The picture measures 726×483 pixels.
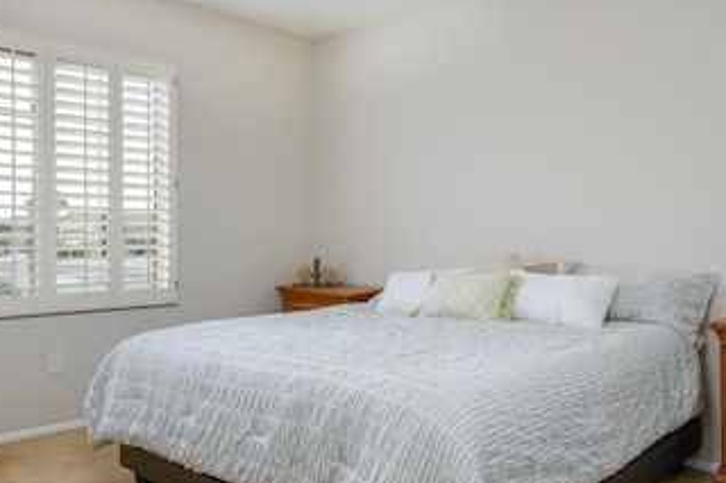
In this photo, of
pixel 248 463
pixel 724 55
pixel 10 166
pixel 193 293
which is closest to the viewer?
pixel 248 463

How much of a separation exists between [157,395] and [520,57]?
2896mm

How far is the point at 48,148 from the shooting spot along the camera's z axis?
160 inches

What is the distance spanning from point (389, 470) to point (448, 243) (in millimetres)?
2802

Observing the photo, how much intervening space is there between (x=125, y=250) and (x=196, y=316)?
0.71m

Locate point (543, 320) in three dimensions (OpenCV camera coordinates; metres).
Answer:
(0.91, 0.39, 3.35)

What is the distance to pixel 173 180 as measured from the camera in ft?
15.3

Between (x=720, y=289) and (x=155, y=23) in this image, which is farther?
(x=155, y=23)

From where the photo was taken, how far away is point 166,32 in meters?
4.65

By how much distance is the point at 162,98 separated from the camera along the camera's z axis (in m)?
4.59

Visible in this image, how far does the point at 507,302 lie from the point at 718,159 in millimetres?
1281

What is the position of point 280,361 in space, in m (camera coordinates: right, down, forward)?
(-0.30, 0.44, 2.51)

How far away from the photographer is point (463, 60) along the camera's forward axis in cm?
449

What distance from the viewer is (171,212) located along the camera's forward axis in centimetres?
465

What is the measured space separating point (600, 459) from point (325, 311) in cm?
196

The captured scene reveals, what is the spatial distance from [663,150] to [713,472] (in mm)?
1643

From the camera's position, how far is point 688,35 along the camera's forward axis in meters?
3.42

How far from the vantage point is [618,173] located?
369 cm

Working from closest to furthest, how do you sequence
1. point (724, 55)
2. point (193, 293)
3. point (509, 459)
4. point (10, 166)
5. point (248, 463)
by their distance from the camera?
point (509, 459) < point (248, 463) < point (724, 55) < point (10, 166) < point (193, 293)

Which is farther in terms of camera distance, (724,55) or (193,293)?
(193,293)

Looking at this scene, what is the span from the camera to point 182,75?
4722mm

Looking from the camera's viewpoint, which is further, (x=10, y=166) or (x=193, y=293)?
(x=193, y=293)

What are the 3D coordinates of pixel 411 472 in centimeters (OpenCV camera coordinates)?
(14, 64, 188)
